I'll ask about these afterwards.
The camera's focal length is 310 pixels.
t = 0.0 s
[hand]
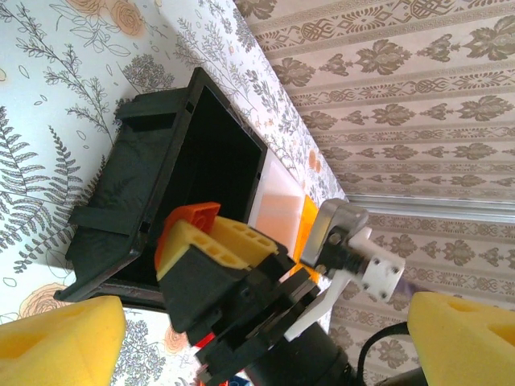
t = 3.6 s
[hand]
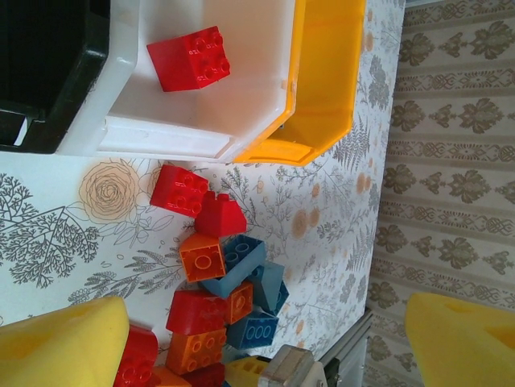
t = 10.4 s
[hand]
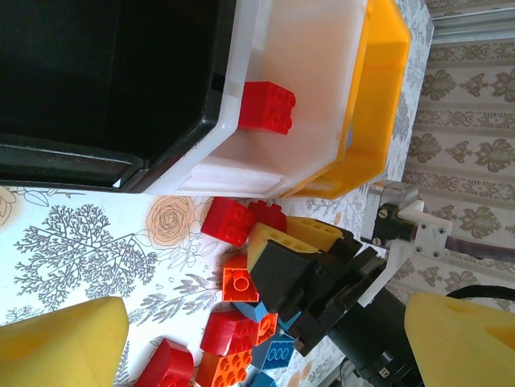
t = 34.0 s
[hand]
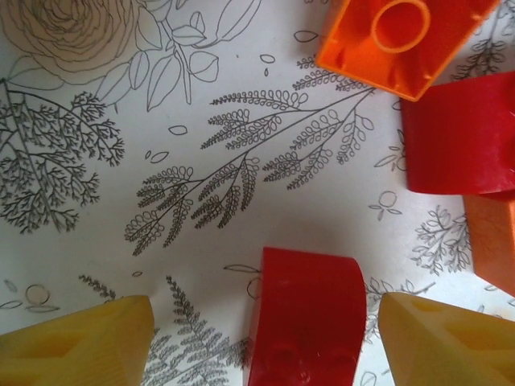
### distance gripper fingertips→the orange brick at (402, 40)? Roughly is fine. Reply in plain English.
From the fingertips, the distance to the orange brick at (402, 40) comes to 8 centimeters.

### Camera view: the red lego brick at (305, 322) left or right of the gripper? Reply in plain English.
To bring the tool in line with the red lego brick at (305, 322), nudge it right.

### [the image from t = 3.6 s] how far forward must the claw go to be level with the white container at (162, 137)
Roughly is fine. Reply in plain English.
Only counting the approach direction, the white container at (162, 137) is forward of the fingertip plane by 11 centimeters.

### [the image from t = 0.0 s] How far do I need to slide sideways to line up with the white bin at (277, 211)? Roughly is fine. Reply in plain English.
The left/right displacement of the white bin at (277, 211) relative to the tool tip is 2 centimeters right.

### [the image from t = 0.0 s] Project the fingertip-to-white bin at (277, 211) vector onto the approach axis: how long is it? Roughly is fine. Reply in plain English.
Depth-wise, along the approach, the white bin at (277, 211) lies in front of the fingers by 30 centimeters.

